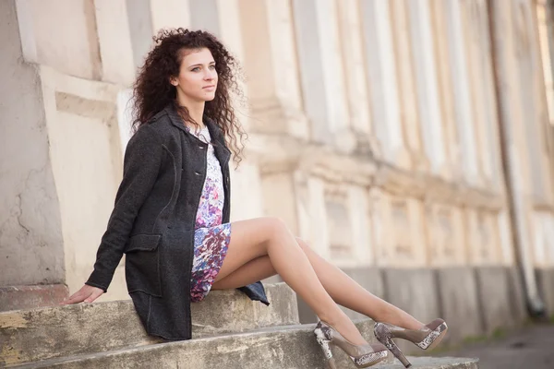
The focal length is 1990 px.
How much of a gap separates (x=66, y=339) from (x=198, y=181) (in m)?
1.16

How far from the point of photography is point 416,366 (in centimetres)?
868

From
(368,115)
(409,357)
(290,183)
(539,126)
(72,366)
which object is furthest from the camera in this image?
(539,126)

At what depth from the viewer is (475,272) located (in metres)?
24.4

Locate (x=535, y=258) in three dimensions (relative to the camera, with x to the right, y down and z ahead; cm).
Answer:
(381, 110, 2944)

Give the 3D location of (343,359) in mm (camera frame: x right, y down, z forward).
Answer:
(285, 754, 8601)

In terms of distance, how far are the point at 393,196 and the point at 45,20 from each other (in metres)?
9.56

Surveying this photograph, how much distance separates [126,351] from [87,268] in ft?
10.4

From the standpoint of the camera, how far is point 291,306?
9.59 m

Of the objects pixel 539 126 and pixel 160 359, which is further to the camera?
pixel 539 126

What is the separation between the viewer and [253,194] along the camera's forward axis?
14.0 meters

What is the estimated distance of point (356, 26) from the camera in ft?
64.0

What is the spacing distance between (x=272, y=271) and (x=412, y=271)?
1113 cm

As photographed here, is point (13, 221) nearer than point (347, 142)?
Yes

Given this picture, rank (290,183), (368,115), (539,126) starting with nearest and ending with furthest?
(290,183) < (368,115) < (539,126)

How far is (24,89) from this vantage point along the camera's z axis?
9.74 meters

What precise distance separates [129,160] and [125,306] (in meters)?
0.65

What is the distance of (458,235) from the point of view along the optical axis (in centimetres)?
2427

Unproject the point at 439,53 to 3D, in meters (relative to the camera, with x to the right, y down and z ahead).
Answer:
(2.05, -1.67, 25.29)

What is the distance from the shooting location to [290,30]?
16.0 metres

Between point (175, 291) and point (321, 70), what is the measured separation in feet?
30.4

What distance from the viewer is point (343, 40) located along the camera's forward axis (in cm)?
1851
